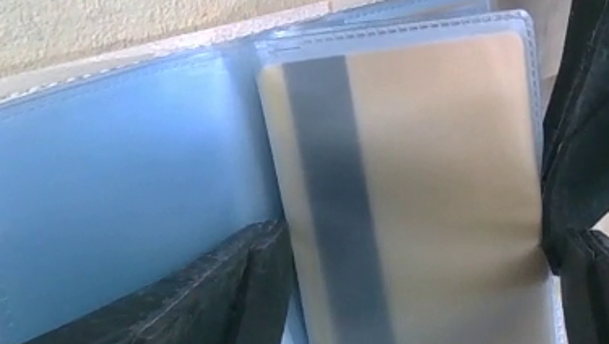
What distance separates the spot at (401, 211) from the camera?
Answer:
About 14.7cm
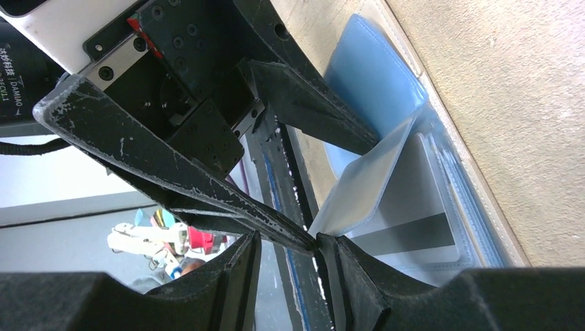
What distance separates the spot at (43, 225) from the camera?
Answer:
About 245.5cm
